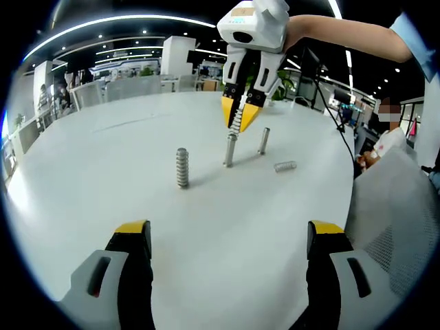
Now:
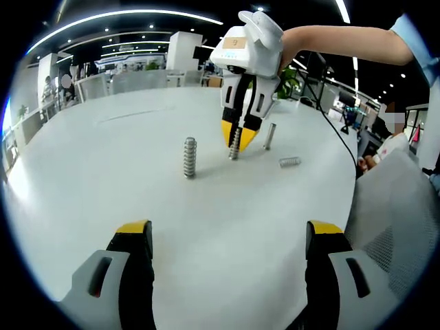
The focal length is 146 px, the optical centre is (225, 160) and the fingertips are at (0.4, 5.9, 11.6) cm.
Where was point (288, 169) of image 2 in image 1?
[284, 174]
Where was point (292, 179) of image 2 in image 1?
[289, 183]
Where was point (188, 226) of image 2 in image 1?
[185, 234]
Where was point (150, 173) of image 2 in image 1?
[145, 183]
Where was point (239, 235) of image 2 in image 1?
[237, 242]
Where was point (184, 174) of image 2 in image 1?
[178, 184]
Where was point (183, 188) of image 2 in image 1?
[179, 197]
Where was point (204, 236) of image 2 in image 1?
[201, 244]
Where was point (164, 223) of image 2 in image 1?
[162, 232]
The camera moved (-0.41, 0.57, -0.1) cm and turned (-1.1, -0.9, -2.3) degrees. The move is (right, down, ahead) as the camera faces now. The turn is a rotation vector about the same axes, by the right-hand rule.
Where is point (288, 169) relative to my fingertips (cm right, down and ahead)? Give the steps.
Same point in image 1: (284, 174)
Lens distortion: small
Corrected for the turn = (284, 174) rotated by (1.1, 0.9, 2.3) degrees = (286, 174)
Parallax in y = 174 - 169 = 5 px, too small to triangulate
Depth: about 25.9 cm
Right of the camera: about 12.0 cm
Down from the camera: about 1.7 cm
Offset = (right, down, depth) - fingertips = (12.0, 1.7, 25.9) - (0.4, 5.9, 11.6) = (11.6, -4.2, 14.3) cm
Between the fingers? no
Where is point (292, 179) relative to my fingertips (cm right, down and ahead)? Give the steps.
Same point in image 1: (289, 183)
Lens distortion: small
Corrected for the turn = (289, 183) rotated by (1.1, 0.9, 2.3) degrees = (291, 183)
Parallax in y = 183 - 179 = 4 px, too small to triangulate
Depth: about 23.4 cm
Right of the camera: about 11.7 cm
Down from the camera: about 3.3 cm
Offset = (right, down, depth) - fingertips = (11.7, 3.3, 23.4) - (0.4, 5.9, 11.6) = (11.3, -2.6, 11.8) cm
Between the fingers? no
